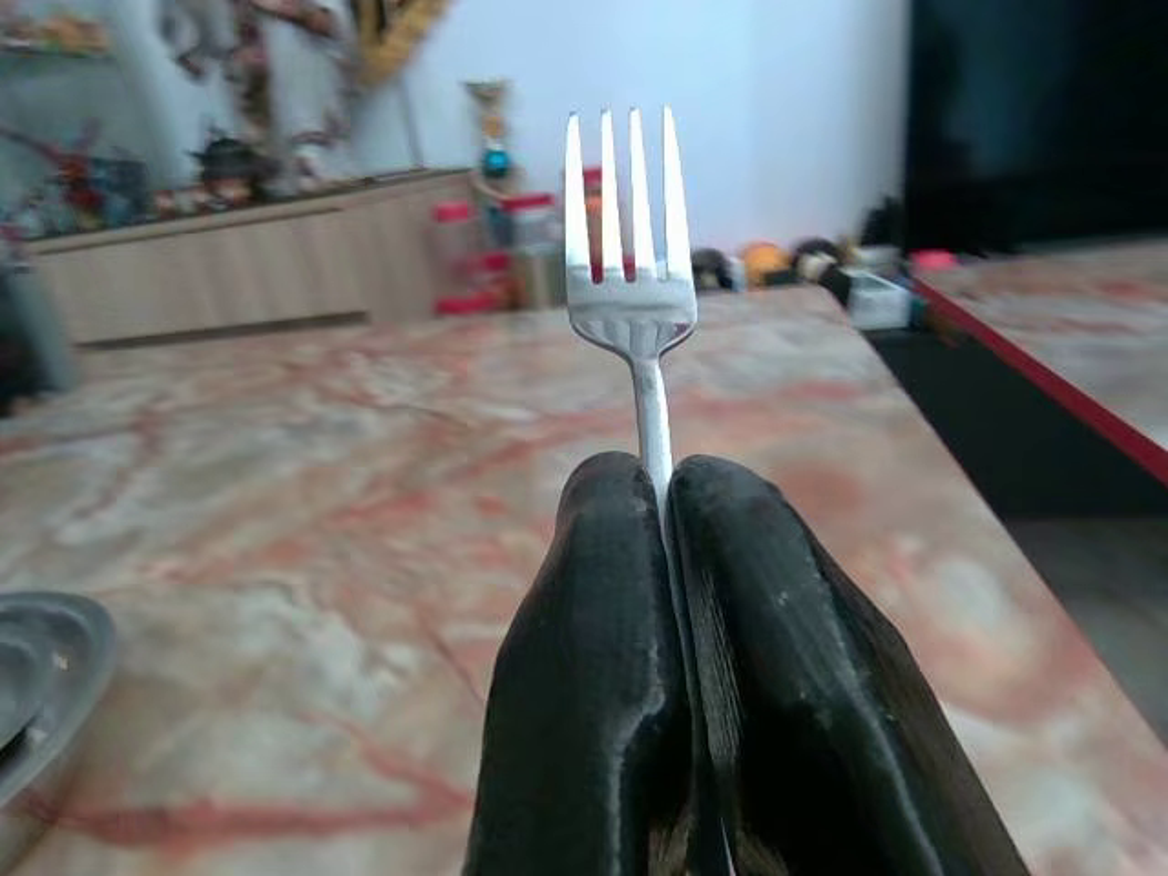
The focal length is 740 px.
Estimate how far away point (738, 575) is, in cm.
6.8
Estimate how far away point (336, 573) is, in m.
0.364
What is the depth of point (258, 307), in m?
1.057
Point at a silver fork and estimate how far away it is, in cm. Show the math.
Pixel: (643, 318)
Opposite edges: (569, 319), (696, 306)
Span in pixels = sqrt((696 - 569)**2 + (319 - 306)**2) = 128 px
Actual span ~ 2.2 cm
Depth = focal length * actual span / span in pixels = 740 * 2.2 / 128 = 12.7 cm
